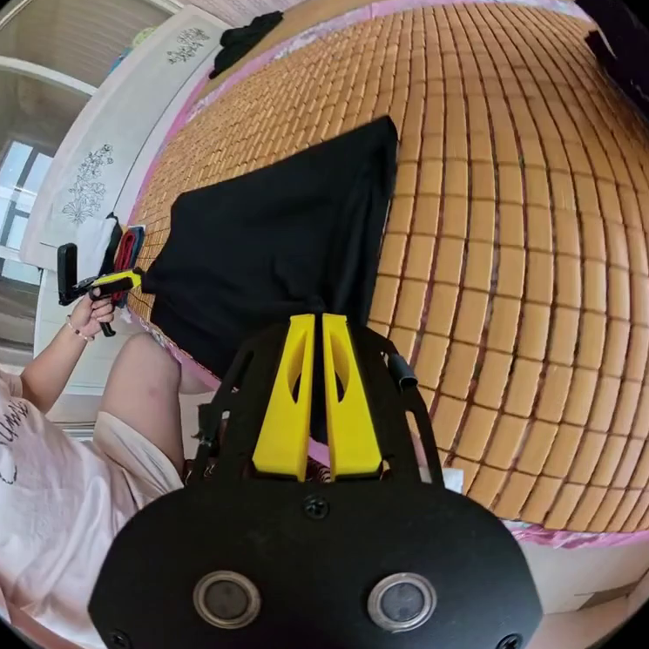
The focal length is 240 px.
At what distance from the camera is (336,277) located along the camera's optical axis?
198mm

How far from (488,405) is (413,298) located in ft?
0.306

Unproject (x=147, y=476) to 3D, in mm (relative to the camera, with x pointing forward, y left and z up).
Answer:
(295, 290, -254)

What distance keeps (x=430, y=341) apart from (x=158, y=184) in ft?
3.258

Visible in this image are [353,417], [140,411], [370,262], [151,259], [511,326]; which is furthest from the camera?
[151,259]

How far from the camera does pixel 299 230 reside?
23.7 centimetres

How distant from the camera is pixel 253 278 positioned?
25.2 cm

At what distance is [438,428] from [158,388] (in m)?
0.511

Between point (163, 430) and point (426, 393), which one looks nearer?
point (426, 393)

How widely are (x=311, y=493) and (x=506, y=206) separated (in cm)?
21.1

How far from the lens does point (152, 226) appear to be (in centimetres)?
58.0

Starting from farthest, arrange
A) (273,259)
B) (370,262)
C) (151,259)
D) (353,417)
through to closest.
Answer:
(151,259)
(273,259)
(370,262)
(353,417)

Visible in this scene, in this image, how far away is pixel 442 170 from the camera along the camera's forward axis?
0.171 m

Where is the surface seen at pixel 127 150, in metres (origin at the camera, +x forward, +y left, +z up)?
(0.730, 0.917, 0.808)

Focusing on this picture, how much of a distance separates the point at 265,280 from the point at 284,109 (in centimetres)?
34.2

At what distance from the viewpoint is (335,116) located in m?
0.258

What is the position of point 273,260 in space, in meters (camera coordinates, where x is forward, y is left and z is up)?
(0.245, 0.053, 0.066)

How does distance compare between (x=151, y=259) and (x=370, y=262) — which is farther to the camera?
(x=151, y=259)

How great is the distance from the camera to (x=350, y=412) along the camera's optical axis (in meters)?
0.072

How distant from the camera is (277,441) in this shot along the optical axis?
0.064 metres

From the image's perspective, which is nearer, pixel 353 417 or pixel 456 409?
pixel 353 417

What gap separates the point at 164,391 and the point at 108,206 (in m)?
0.997

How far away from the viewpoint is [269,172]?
0.256 meters
